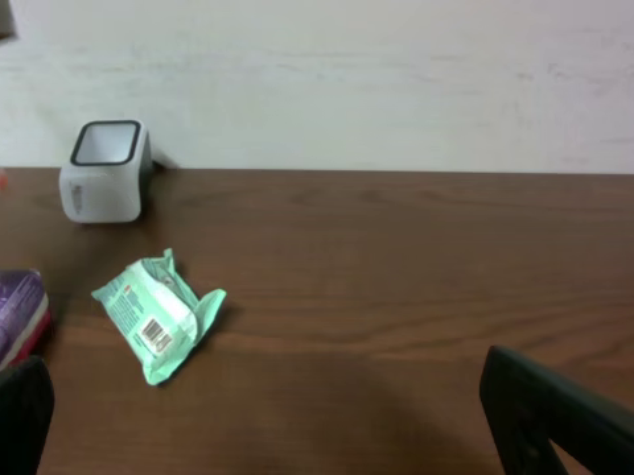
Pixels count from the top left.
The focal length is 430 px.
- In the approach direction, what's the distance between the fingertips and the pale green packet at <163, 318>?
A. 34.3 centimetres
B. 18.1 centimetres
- B
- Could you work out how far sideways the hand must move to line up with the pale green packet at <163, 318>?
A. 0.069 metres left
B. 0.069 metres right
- A
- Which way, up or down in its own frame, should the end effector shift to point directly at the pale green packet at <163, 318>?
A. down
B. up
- A
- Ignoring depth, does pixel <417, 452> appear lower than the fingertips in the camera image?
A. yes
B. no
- A
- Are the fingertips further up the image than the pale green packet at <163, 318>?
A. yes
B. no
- B
